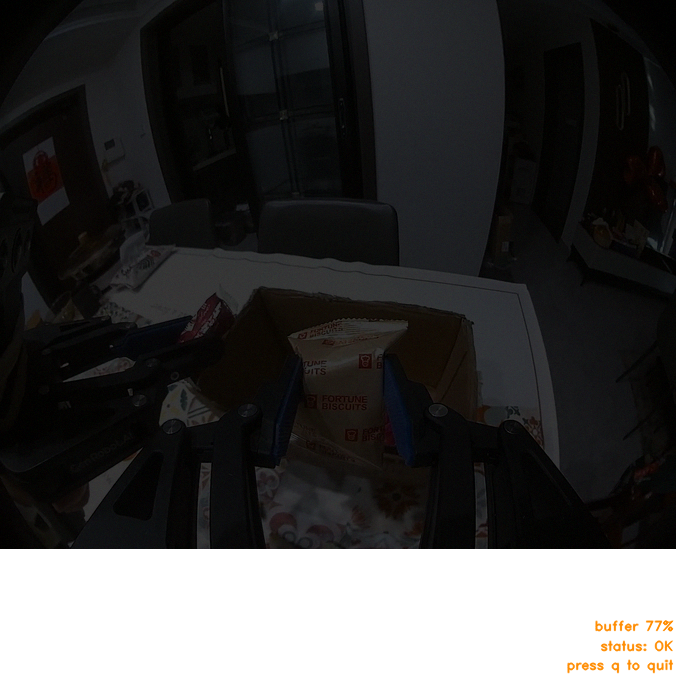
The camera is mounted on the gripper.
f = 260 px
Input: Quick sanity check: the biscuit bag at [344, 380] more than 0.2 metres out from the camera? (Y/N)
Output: N
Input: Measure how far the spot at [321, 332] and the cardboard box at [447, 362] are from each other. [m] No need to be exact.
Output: 0.21 metres
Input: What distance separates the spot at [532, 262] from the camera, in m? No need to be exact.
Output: 1.70 metres
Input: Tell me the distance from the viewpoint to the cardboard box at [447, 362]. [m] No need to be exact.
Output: 0.28 metres
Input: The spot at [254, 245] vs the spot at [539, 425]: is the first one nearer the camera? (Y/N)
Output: N
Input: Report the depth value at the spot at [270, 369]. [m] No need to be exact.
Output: 0.33 metres
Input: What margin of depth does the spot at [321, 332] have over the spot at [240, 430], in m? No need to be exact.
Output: 0.07 metres
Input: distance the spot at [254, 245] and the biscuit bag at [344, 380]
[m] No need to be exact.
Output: 2.25 metres
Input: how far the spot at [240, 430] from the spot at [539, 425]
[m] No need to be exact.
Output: 0.39 metres
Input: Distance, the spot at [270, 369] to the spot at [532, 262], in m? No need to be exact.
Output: 2.17 metres
